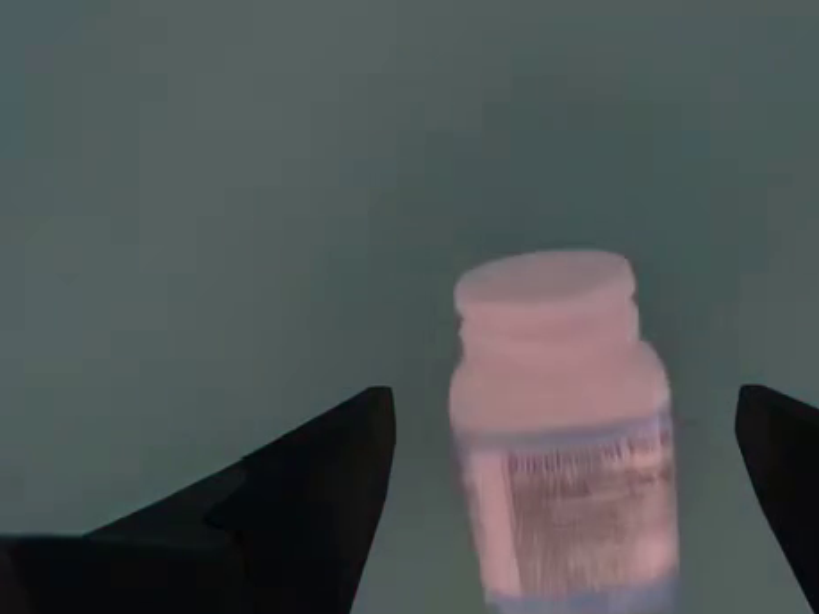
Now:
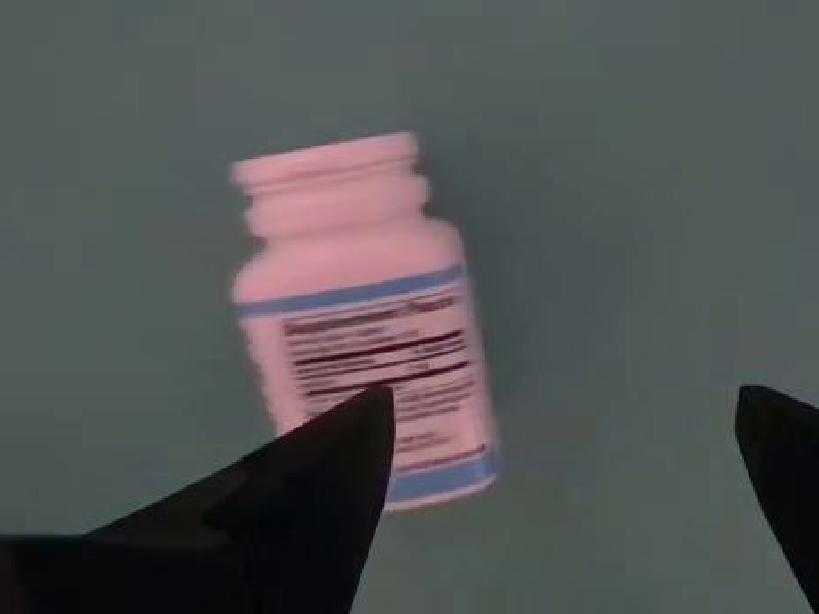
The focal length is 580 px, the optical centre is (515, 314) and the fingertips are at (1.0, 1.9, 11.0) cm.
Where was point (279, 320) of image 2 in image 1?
[504, 452]
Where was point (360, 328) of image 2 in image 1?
[577, 462]
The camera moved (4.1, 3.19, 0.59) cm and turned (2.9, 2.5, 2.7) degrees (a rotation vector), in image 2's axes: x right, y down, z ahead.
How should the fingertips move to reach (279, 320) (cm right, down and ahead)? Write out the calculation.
Match in image 1: (504, 452)
Lens distortion: small
With the camera's turn undone = (504, 452) rotated by (-2.9, -2.5, -2.7) degrees = (486, 485)
Parallax in x = 486 − 279 = 207 px
Pixels from centre = 486 − 515 = -29 px
Depth = (focal length × move right − pixels from centre × move ahead) ÷ parallax = (580 × 4.1 − (-29) × 0.59) ÷ 207 = (2378 − (-17.11)) ÷ 207 = 2395.11 ÷ 207 = 11.6 cm
Right of the camera = (x − centre x) × depth ÷ focal length = (279 − 515) × 11.6 ÷ 580 = -4.7 cm
Down from the camera = (y − centre y) × depth ÷ focal length = (320 − 314) × 11.6 ÷ 580 = 0.1 cm
From the fingertips = (right, down, depth) − fingertips = (-4.7, 0.1, 11.6) − (1.0, 1.9, 11.0) = (-5.7, -1.8, 0.6) cm
Between the fingers? no
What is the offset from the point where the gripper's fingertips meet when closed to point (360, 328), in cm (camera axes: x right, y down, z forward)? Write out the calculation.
Match in image 1: (577, 462)
Lens distortion: small
With the camera's turn undone = (577, 462) rotated by (-2.9, -2.5, -2.7) degrees = (560, 490)
Parallax in x = 560 − 360 = 200 px
Pixels from centre = 560 − 515 = 45 px
Depth = (focal length × move right − pixels from centre × move ahead) ÷ parallax = (580 × 4.1 − 45 × 0.59) ÷ 200 = (2378 − 26.55) ÷ 200 = 2351.45 ÷ 200 = 11.8 cm
Right of the camera = (x − centre x) × depth ÷ focal length = (360 − 515) × 11.8 ÷ 580 = -3.2 cm
Down from the camera = (y − centre y) × depth ÷ focal length = (328 − 314) × 11.8 ÷ 580 = 0.3 cm
From the fingertips = (right, down, depth) − fingertips = (-3.2, 0.3, 11.8) − (1.0, 1.9, 11.0) = (-4.2, -1.6, 0.8) cm
Between the fingers? maybe
